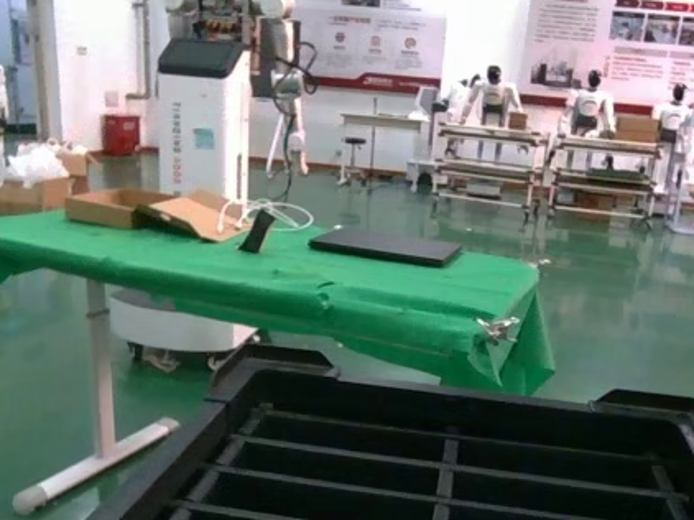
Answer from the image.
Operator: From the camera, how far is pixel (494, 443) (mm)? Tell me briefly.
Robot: The range from the camera to pixel (494, 443) is 427 mm.
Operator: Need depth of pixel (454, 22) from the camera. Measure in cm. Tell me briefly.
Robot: In camera coordinates, pixel (454, 22) has a depth of 871.6 cm.
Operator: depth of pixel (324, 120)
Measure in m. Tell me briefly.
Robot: The estimated depth of pixel (324, 120) from the camera is 9.423 m.
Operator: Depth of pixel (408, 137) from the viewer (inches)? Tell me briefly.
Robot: The range from the camera to pixel (408, 137) is 344.2 in.
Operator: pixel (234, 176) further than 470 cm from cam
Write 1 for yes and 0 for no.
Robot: 0
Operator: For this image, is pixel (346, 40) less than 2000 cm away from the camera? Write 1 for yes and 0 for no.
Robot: 1
